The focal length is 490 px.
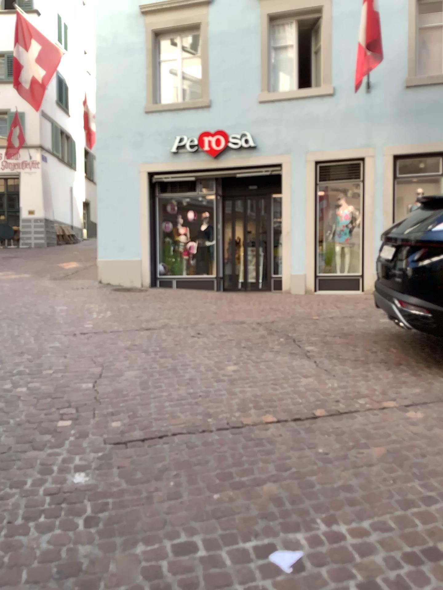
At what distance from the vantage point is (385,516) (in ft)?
7.25

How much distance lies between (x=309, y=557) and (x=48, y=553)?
3.50 ft

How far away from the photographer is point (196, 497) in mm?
2398

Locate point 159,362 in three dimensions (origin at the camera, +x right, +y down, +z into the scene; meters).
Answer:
(-0.59, 0.64, 4.57)

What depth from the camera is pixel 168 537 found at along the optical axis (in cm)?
210

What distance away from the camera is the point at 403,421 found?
323 centimetres

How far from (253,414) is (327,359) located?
58.0 inches

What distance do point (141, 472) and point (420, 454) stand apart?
1.58m

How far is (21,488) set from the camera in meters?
2.47

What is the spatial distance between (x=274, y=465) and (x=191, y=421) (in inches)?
30.7

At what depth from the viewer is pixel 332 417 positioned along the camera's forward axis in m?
3.33

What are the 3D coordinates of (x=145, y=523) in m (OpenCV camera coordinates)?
(-0.35, 1.04, 2.20)

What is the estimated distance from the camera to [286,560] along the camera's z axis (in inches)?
76.3

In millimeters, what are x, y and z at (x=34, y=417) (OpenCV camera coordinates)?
(-1288, 850, 3340)

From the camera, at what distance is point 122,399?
367 centimetres

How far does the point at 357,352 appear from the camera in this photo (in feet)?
15.9
